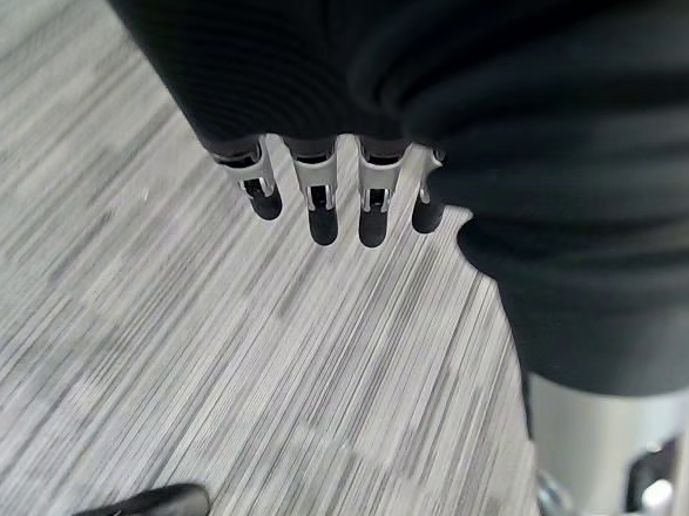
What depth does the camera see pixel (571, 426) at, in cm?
5.8 cm, roughly.
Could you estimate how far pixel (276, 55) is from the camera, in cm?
Approximately 6.3 cm.
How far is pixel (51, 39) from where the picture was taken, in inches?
It's roughly 22.8 in from the lens.
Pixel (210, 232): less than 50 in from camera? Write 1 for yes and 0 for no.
1
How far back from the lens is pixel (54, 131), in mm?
Close to 559 mm.
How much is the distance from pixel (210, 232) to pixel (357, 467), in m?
I get 0.438 m.
